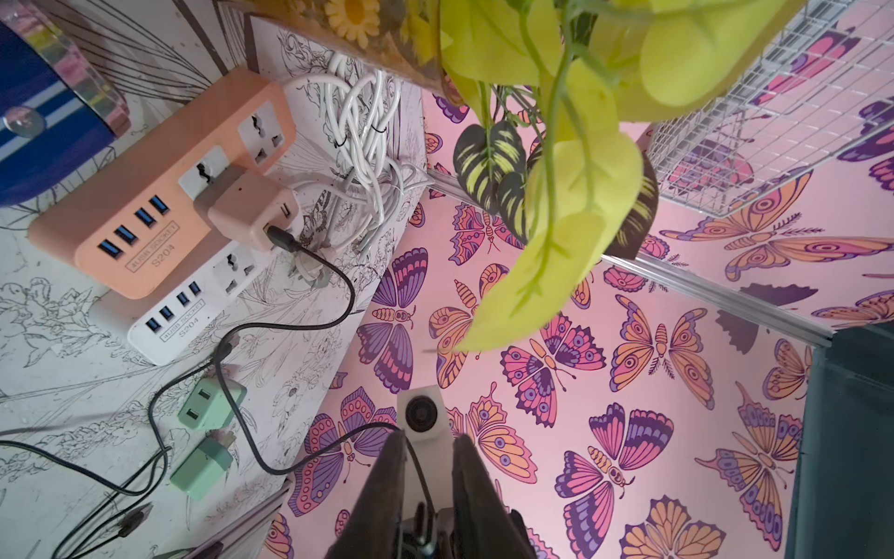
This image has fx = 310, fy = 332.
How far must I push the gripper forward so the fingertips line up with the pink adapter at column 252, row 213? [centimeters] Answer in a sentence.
Depth-wise, along the approach, the pink adapter at column 252, row 213 lies in front of the fingers by 12.5 cm.
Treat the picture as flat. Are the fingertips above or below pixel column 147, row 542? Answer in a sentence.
The fingertips appear above pixel column 147, row 542 in the picture.
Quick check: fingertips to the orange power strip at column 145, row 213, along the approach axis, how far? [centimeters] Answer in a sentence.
In the pointing direction, the distance still to close between the jaws and the orange power strip at column 145, row 213 is 10.9 cm.
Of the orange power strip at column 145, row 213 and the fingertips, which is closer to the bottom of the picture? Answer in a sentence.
The fingertips are closer to the bottom edge than the orange power strip at column 145, row 213.
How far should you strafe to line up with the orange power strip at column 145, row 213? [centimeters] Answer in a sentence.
Lining my fingers up with the orange power strip at column 145, row 213 takes a sideways move of 16.1 cm to the left.
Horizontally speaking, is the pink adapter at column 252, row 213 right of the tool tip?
No.
